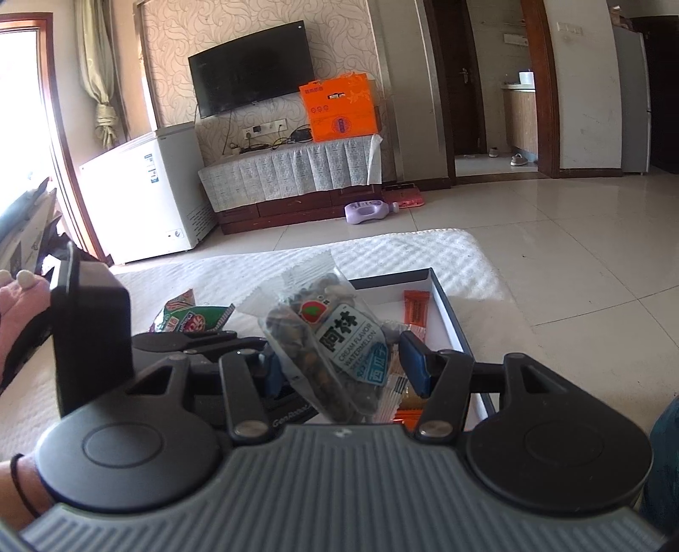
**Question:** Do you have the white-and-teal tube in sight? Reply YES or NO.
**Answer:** NO.

**Question:** How far off is pixel <348, 23> from whoever took this picture, in meters? Leave out the unit.
**Answer:** 1.72

**Question:** Estimate the distance between the camera and the purple bottle located at <369, 211>. (in meters) Leave out the unit. It may not be in the frame, in which case answer "n/a".
**Answer:** 1.82

